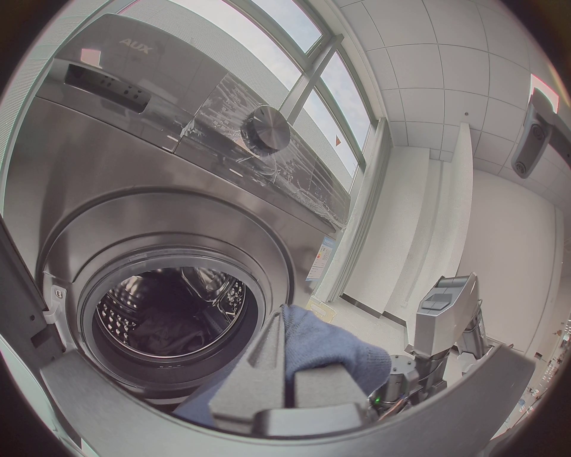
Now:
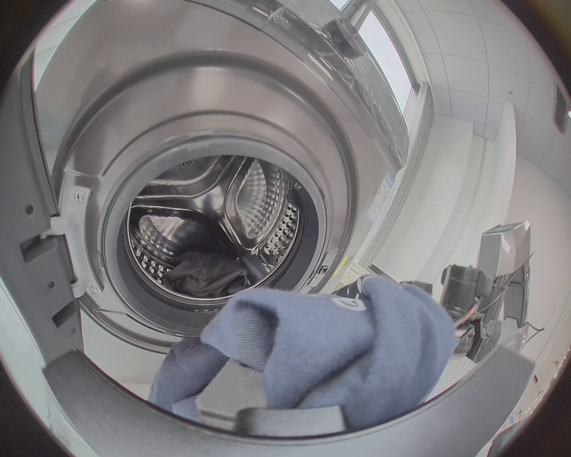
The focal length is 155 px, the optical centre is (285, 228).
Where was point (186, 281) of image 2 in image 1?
[150, 339]
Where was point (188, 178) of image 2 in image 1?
hidden
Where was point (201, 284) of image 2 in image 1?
[163, 344]
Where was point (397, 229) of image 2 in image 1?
[364, 257]
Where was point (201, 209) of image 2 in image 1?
[160, 270]
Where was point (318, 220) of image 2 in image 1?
[254, 296]
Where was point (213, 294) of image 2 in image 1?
[175, 352]
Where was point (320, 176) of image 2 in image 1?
[249, 263]
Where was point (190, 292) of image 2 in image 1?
[154, 350]
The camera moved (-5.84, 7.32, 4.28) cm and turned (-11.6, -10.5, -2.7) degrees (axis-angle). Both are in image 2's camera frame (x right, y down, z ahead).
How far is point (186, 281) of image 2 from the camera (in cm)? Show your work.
In image 1: (150, 339)
Lens distortion: too large to triangulate
Estimated depth ≈ 29.4 cm
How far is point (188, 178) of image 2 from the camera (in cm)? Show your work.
In image 1: hidden, so can't triangulate
Estimated depth ≈ 34.5 cm
